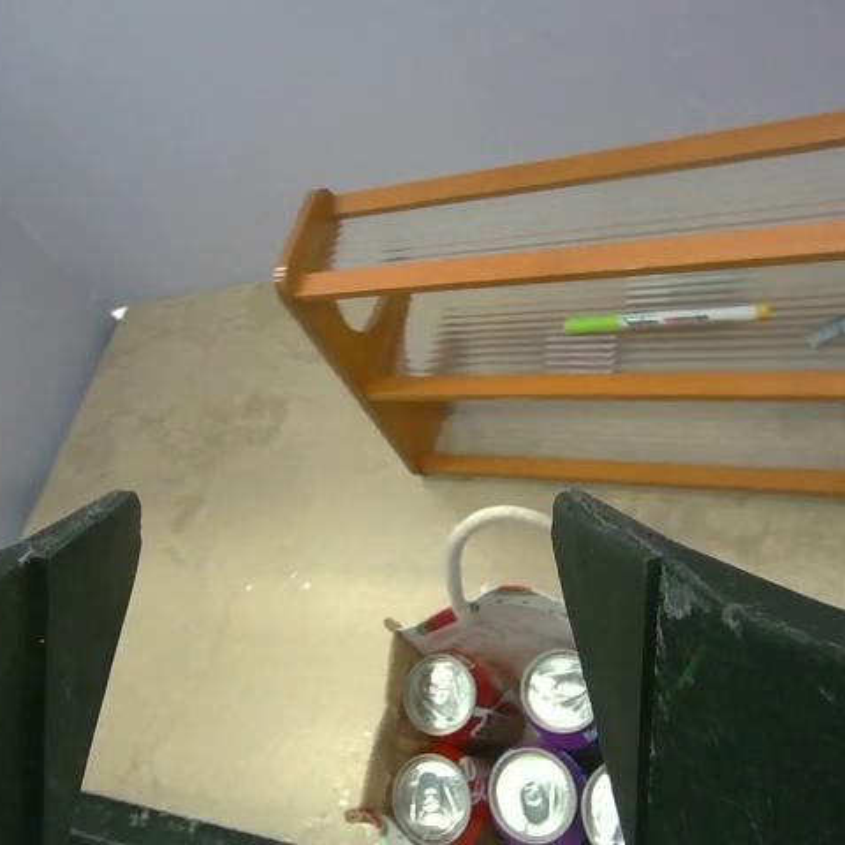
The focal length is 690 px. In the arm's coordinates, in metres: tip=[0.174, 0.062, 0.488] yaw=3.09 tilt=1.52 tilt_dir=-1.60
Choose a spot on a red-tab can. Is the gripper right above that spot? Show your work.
Red-tab can: pixel (458, 699)
Where the gripper would land: (620, 799)
Offset right in the picture: about -0.083 m
Offset up in the picture: about 0.054 m
Picture right, in the arm's axes = (cos(yaw), sin(yaw)) = (cos(3.09), sin(3.09)) = (-0.999, 0.052)
Picture up, in the arm's axes = (-sin(yaw), cos(yaw)) = (-0.052, -0.999)
Move = offset right * picture right + offset up * picture up = -0.083 * (-0.999, 0.052) + 0.054 * (-0.052, -0.999) = (0.080, -0.058) m
Target = tip + move = (0.174, 0.062) + (0.080, -0.058) = (0.254, 0.004) m
Distance to move = sqrt(0.080^2 + (-0.058)^2) = 0.099 m
Lined up (within 0.02 m)? 0.099 >= 0.02, so no
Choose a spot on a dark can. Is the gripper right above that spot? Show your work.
Dark can: pixel (553, 685)
Where the gripper would land: (620, 799)
Offset right in the picture: about -0.018 m
Offset up in the picture: about 0.056 m
Picture right, in the arm's axes = (cos(yaw), sin(yaw)) = (cos(3.09), sin(3.09)) = (-0.999, 0.052)
Picture up, in the arm's axes = (-sin(yaw), cos(yaw)) = (-0.052, -0.999)
Move = offset right * picture right + offset up * picture up = -0.018 * (-0.999, 0.052) + 0.056 * (-0.052, -0.999) = (0.015, -0.057) m
Target = tip + move = (0.174, 0.062) + (0.015, -0.057) = (0.189, 0.005) m
Distance to move = sqrt(0.015^2 + (-0.057)^2) = 0.059 m
Lined up (within 0.02 m)? 0.059 >= 0.02, so no
